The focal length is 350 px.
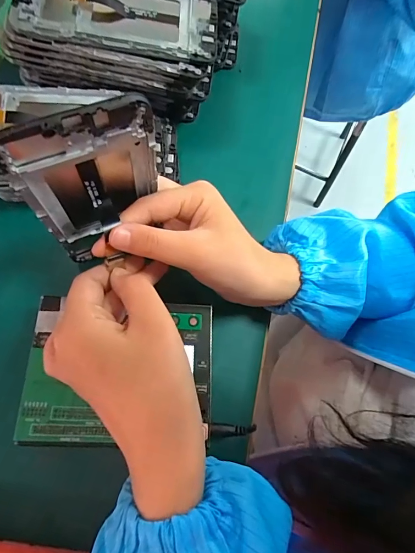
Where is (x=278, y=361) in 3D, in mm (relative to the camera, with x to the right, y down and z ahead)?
(89, 103, 442)

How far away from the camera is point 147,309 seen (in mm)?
192

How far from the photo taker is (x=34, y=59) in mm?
270

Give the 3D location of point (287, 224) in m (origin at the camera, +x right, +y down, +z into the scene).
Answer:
(0.063, -0.042, 0.273)

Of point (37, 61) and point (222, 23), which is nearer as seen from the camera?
point (37, 61)

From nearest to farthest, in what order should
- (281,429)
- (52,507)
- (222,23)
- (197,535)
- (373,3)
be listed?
(197,535)
(52,507)
(222,23)
(281,429)
(373,3)

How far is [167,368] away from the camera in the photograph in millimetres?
182

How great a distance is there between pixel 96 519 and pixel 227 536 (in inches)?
4.54

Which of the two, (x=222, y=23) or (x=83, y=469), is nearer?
(x=83, y=469)

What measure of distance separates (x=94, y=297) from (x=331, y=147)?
1.354 m

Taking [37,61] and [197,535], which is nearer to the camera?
[197,535]

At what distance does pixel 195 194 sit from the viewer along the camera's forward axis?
224 mm

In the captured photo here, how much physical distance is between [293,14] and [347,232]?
1.164 feet

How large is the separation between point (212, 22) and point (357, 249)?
0.225 m

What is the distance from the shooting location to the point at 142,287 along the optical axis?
0.198 meters

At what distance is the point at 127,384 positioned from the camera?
0.170 metres

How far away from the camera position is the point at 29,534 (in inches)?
9.36

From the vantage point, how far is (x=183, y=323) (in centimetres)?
25.6

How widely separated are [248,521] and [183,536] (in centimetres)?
3.1

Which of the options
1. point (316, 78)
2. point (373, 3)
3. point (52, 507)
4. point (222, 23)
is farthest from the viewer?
point (316, 78)

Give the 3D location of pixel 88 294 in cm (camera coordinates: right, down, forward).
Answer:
(-6.8, 0.9, 19.7)

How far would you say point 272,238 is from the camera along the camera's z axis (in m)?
0.282

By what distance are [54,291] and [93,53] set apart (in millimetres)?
191
